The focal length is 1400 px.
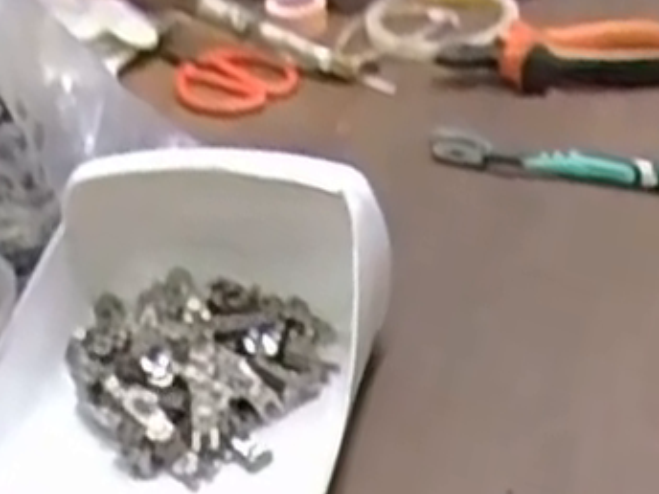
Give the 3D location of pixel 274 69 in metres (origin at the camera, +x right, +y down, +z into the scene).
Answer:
(-0.033, -0.108, 0.849)

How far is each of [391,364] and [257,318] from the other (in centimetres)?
6.4

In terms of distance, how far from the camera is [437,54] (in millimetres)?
846

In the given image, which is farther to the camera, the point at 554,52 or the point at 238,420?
the point at 554,52

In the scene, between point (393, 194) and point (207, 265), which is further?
point (393, 194)

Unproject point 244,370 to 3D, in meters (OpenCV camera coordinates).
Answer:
(-0.036, 0.052, 0.585)

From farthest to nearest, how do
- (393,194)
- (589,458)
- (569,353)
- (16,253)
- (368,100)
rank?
(368,100), (393,194), (16,253), (569,353), (589,458)

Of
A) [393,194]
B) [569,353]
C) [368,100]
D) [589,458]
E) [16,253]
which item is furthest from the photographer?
[368,100]

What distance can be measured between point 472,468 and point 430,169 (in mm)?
236

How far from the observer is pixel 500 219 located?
707 millimetres

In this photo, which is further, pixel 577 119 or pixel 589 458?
pixel 577 119

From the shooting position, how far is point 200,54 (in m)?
0.865

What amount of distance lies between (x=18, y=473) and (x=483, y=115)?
370 mm

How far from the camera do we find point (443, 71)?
823mm

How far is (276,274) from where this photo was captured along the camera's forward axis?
25.00 inches

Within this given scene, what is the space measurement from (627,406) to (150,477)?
0.652 ft

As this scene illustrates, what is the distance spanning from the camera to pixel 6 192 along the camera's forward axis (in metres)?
0.656

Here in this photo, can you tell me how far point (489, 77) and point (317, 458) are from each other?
338 millimetres

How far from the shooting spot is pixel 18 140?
24.87 inches

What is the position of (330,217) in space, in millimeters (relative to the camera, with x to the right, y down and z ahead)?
(0, -13, 592)

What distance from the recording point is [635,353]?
61.3cm

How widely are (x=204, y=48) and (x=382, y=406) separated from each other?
0.350 meters

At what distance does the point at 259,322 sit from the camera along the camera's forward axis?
604mm
